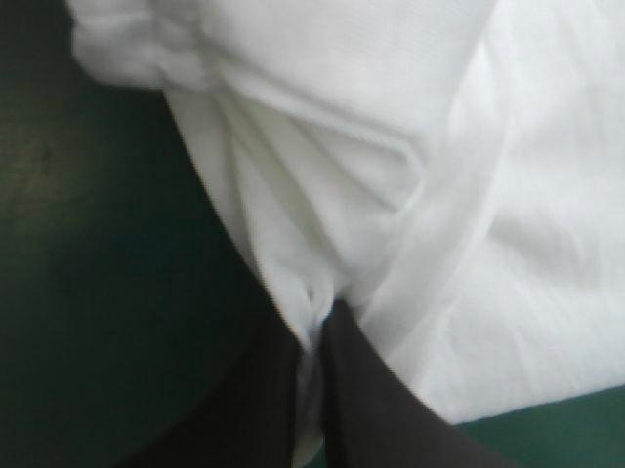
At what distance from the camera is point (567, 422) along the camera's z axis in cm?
13.2

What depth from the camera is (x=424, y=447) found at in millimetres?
62

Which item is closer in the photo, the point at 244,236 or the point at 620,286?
the point at 244,236

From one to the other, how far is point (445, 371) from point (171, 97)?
3.54 inches

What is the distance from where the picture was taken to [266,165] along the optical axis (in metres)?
0.097

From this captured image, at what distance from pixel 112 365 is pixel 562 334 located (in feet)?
0.362

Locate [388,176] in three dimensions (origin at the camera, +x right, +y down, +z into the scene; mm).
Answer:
(17, -7, 106)

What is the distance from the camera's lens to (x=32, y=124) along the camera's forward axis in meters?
0.094

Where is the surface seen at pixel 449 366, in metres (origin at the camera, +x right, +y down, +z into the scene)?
(0.035, 0.038, 0.119)

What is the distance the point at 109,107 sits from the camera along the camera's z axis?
0.303ft

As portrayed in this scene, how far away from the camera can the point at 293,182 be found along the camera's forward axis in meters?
0.098

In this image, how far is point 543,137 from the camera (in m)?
0.119

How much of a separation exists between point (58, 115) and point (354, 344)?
2.84 inches

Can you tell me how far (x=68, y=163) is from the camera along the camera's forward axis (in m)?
0.097

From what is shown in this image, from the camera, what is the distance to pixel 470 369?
12.0 centimetres

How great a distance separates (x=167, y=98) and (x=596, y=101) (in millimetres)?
102

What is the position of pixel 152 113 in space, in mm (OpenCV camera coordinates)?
(-30, -18, 92)

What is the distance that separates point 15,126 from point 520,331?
0.121 metres

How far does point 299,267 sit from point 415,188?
33 millimetres

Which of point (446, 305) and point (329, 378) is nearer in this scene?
point (329, 378)
